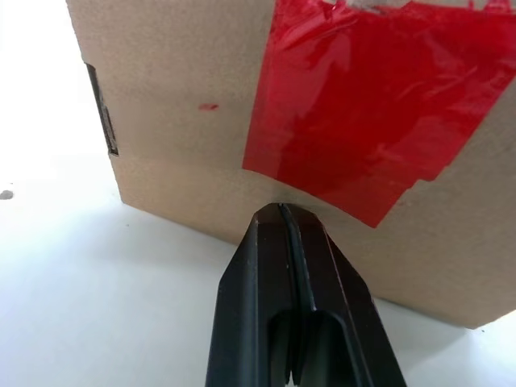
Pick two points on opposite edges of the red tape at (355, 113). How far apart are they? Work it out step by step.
Real span ≈ 4.8 cm
Edge pixels: (252, 113), (487, 113)
Span in the image = 487 − 252 = 235 px
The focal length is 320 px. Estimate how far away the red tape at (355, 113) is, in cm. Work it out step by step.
Depth = focal length × real span / span in the image = 320 × 4.8 / 235 = 6.5 cm
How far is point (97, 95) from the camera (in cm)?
8.9
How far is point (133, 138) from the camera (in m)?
0.096
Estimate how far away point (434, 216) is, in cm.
7.8
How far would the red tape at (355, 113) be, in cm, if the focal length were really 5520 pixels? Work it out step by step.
Depth = focal length × real span / span in the image = 5520 × 4.8 / 235 = 112.7 cm
